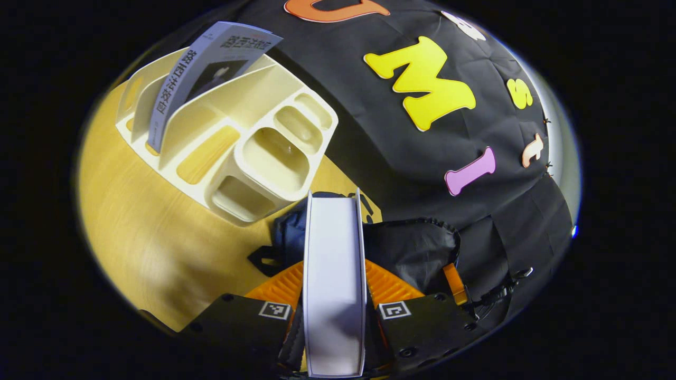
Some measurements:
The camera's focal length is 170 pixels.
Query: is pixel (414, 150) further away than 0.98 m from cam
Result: No.
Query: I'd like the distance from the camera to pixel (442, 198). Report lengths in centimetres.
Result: Roughly 66.9 cm.
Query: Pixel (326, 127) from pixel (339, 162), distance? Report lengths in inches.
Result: Roughly 13.5 in.
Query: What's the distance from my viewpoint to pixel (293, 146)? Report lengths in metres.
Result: Roughly 0.218 m.
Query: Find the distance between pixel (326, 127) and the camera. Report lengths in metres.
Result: Roughly 0.276 m.
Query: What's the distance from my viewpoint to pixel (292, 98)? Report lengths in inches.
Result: Roughly 8.7 in.
